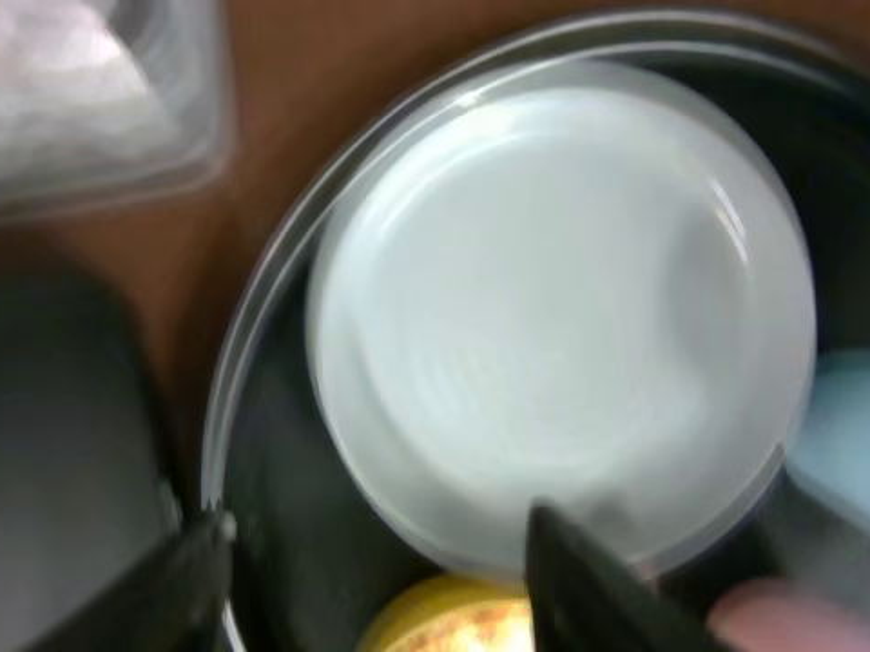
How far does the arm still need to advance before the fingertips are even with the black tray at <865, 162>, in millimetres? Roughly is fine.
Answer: 182 millimeters.
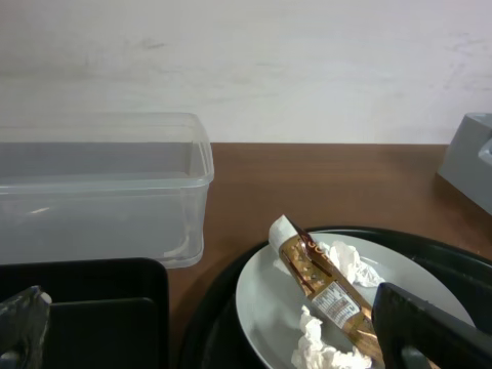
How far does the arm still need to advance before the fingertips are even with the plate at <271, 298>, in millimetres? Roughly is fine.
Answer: 156 millimeters.
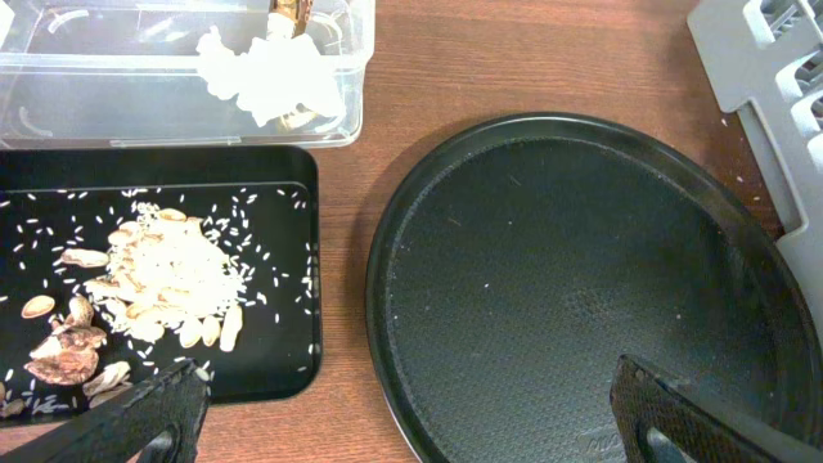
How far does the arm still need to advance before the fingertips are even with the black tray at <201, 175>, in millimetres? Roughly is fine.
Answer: 253 millimeters.
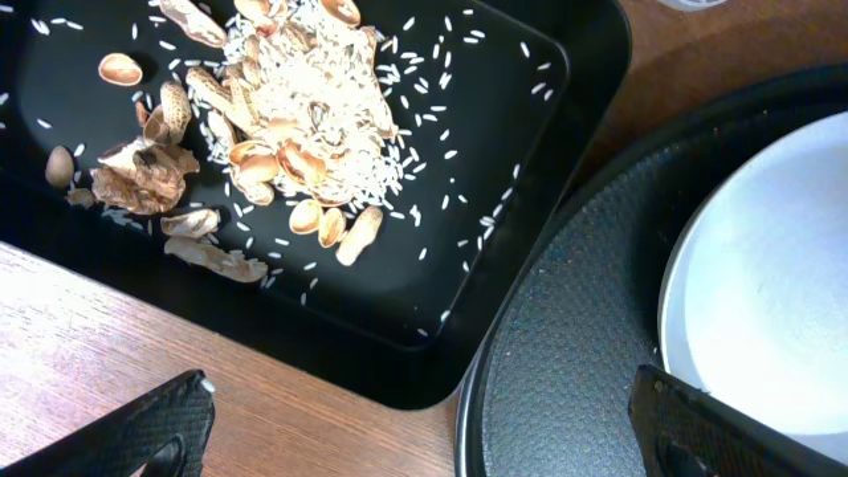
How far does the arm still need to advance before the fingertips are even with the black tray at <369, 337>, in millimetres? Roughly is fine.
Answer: 107 millimeters.
